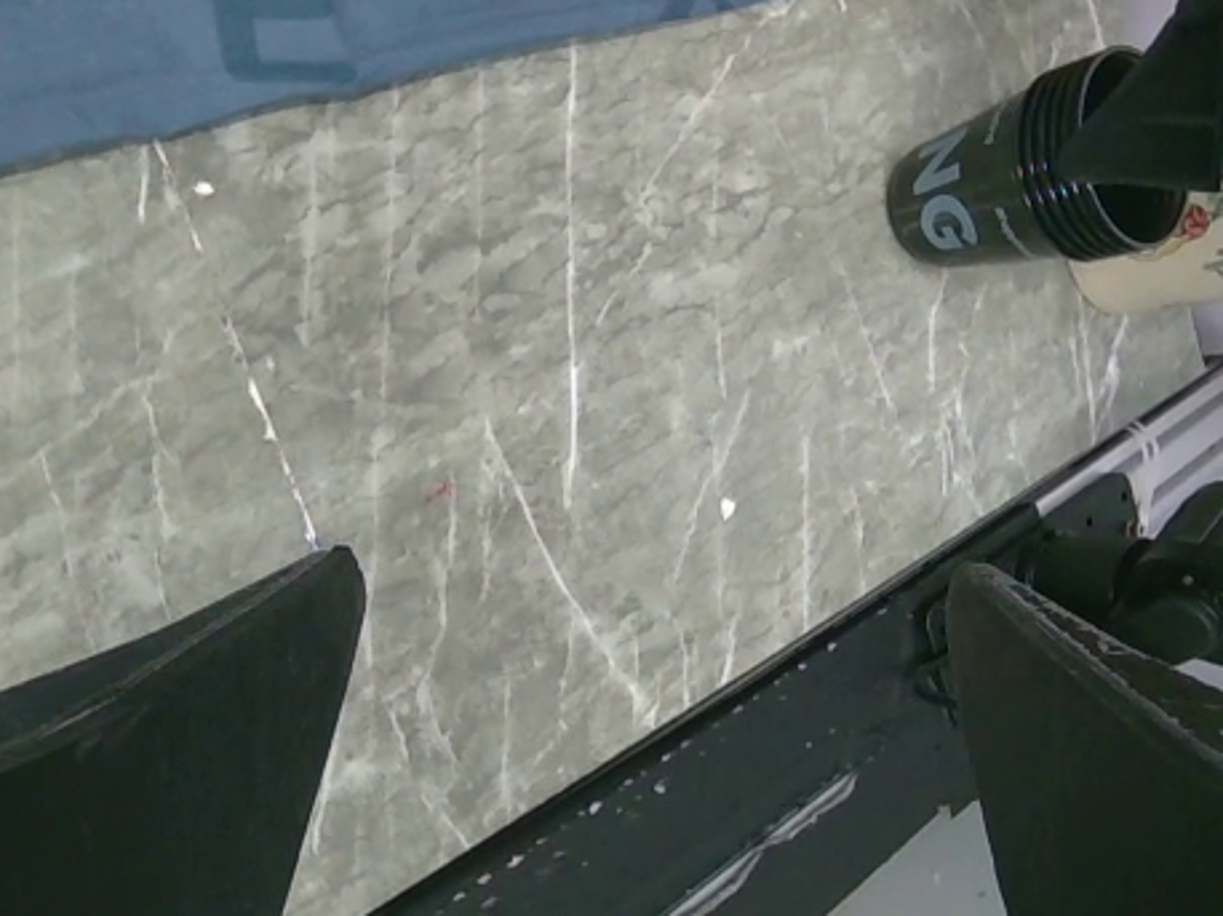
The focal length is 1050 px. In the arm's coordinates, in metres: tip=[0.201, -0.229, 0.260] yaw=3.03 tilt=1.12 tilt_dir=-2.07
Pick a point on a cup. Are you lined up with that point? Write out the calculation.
Cup: at (981, 196)
Spot straight below the gripper: (223, 569)
Error right in the image ≈ 0.299 m
Error up in the image ≈ 0.172 m
Image right, in the arm's axes = (cos(yaw), sin(yaw)) = (cos(3.03), sin(3.03)) = (-0.994, 0.111)
Image up, in the arm's axes = (-sin(yaw), cos(yaw)) = (-0.111, -0.994)
Move = error right * image right + error up * image up = 0.299 * (-0.994, 0.111) + 0.172 * (-0.111, -0.994) = (-0.316, -0.138) m
Target = tip + move = (0.201, -0.229) + (-0.316, -0.138) = (-0.115, -0.367) m
Distance to move = sqrt((-0.316)^2 + (-0.138)^2) = 0.345 m
Lined up (within 0.02 m)? 0.345 >= 0.02, so no
